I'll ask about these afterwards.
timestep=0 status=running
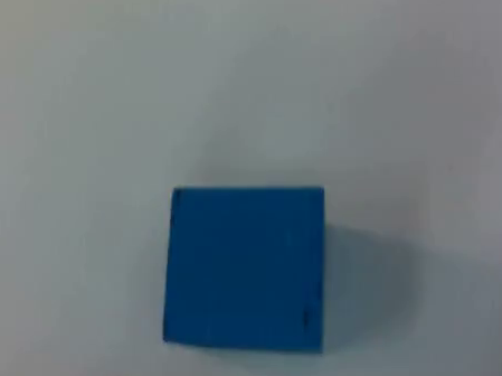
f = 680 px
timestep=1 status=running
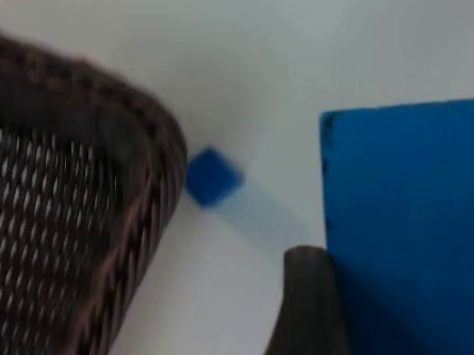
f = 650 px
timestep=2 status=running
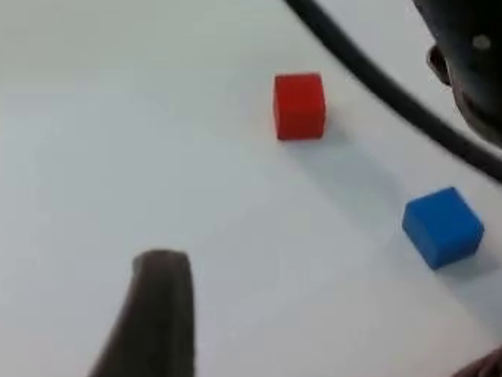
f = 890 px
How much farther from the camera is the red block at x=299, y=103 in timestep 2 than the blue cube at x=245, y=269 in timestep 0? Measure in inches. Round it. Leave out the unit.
13
